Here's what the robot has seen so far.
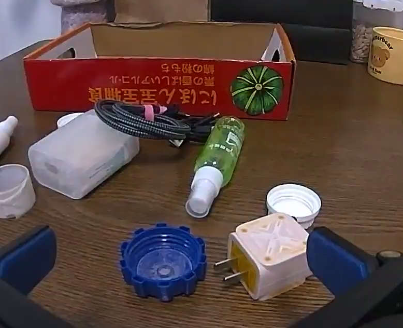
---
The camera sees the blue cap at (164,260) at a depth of 24.0 centimetres.
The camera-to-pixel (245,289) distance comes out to 23.2 centimetres.
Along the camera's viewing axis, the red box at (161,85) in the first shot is 42.8 centimetres out.
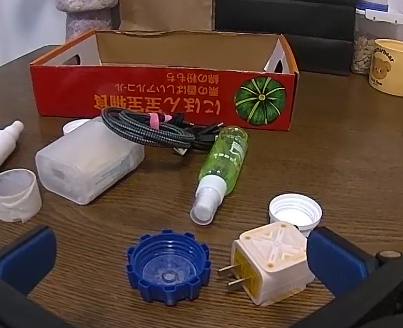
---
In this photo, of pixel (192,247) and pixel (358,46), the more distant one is pixel (358,46).
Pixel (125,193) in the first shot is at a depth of 31.7 centimetres.
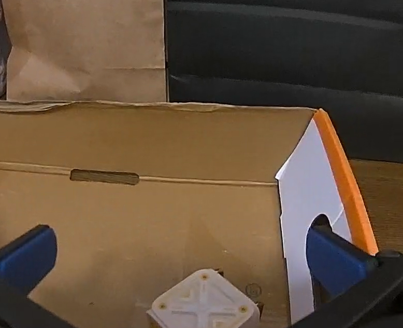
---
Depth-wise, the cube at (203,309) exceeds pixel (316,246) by 4.9 centimetres.
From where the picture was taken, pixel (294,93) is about 31.2 centimetres away.
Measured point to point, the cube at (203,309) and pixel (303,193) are 10.6 centimetres apart.
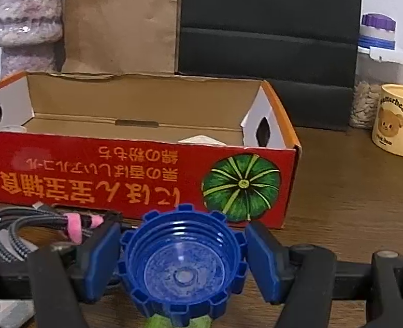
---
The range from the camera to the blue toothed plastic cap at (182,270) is 13.7 centimetres.
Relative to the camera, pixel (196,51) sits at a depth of 52.6 centimetres.
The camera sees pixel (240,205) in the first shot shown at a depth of 30.6 centimetres.
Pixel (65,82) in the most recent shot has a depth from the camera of 48.6 centimetres.
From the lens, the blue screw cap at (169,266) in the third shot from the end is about 24.3 centimetres away.
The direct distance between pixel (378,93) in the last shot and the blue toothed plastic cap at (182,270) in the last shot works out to 48.4 centimetres.
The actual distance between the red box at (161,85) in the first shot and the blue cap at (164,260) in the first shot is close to 24.2 centimetres.
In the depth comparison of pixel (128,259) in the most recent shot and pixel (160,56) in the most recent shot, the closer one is pixel (128,259) in the most recent shot.
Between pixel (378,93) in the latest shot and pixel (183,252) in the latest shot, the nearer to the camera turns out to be pixel (183,252) in the latest shot.
